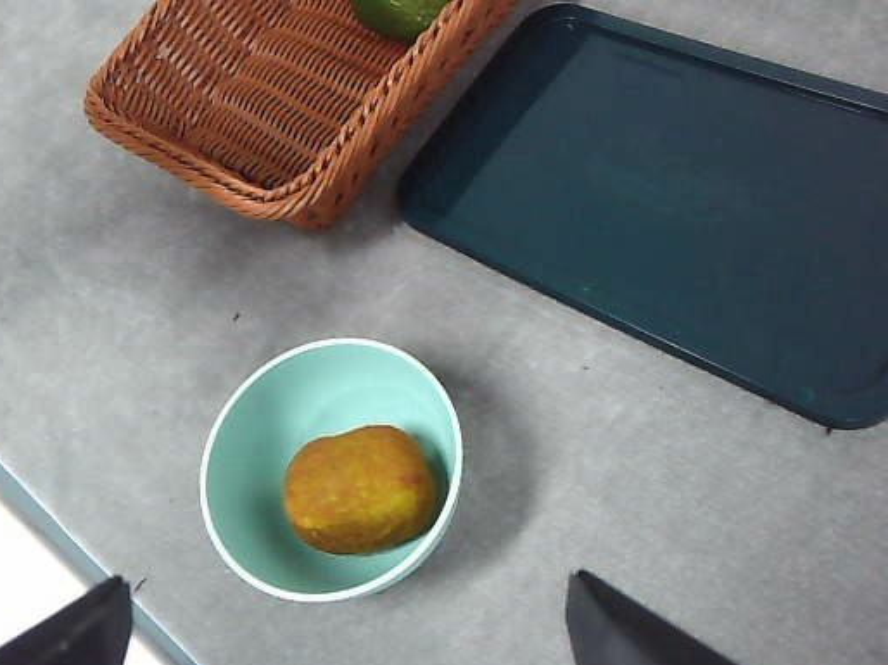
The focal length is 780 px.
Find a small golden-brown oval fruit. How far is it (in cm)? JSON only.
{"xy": [361, 487], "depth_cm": 33.6}
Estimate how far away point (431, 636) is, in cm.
34.7
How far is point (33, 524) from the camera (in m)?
0.440
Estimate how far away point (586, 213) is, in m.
0.399
